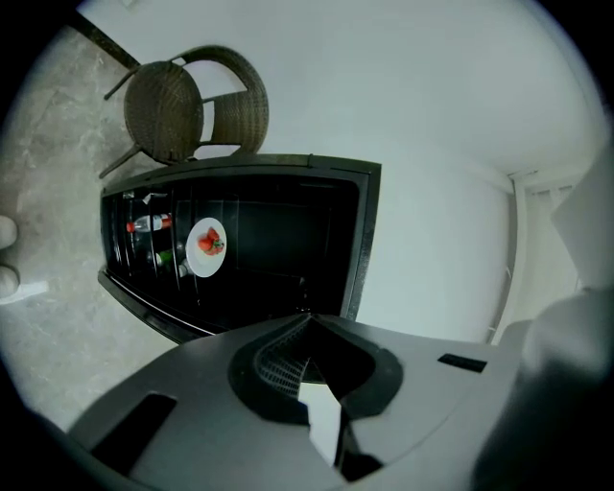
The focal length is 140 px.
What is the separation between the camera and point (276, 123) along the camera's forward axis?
0.641m

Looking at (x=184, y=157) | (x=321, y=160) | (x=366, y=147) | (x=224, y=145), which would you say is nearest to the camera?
(x=321, y=160)

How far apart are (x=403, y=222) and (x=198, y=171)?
882 mm

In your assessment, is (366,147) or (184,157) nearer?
(184,157)

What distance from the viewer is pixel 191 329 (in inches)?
10.78

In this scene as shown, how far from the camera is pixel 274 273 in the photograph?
0.552 meters

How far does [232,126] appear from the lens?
0.516 meters

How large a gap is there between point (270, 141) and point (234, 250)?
0.601 metres

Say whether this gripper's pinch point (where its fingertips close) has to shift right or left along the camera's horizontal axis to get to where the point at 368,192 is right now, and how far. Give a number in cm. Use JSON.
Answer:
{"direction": "right", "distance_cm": 8.5}

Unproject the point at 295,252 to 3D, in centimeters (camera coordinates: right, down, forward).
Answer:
(-4.5, 3.0, 53.6)

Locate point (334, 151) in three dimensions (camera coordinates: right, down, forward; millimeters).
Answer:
(136, -487, 671)

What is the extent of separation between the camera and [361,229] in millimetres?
217

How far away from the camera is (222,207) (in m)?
0.512

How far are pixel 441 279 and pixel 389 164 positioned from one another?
0.798 meters

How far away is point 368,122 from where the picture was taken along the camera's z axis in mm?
624

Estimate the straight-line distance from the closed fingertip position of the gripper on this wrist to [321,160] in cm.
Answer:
20.3

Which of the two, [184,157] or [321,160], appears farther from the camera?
[184,157]

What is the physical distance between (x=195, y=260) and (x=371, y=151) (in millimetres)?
894

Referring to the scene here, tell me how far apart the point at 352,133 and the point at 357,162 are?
666mm

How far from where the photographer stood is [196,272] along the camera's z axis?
294 mm

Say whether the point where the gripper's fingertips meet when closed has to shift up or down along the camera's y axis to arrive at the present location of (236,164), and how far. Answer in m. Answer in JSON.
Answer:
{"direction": "up", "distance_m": 0.188}

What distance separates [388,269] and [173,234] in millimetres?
933

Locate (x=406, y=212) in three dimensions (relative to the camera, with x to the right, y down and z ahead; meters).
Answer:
(0.542, -0.178, 0.703)

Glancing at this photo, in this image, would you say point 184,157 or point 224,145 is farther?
point 224,145

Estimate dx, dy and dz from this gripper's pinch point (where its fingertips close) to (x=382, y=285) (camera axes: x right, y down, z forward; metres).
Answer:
(0.419, 0.182, 0.655)

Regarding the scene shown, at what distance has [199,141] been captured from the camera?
0.511 m

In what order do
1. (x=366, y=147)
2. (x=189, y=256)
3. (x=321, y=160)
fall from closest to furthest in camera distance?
(x=321, y=160)
(x=189, y=256)
(x=366, y=147)
